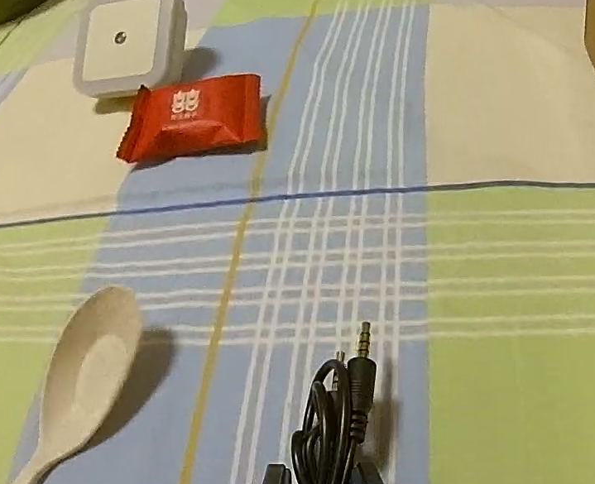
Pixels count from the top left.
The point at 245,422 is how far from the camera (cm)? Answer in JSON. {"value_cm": 19.4}
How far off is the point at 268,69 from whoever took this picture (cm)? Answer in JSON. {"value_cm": 34.3}
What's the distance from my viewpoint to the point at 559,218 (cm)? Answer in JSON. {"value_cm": 22.9}
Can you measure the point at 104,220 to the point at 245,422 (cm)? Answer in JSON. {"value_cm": 13.4}
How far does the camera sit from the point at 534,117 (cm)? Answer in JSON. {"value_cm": 27.5}
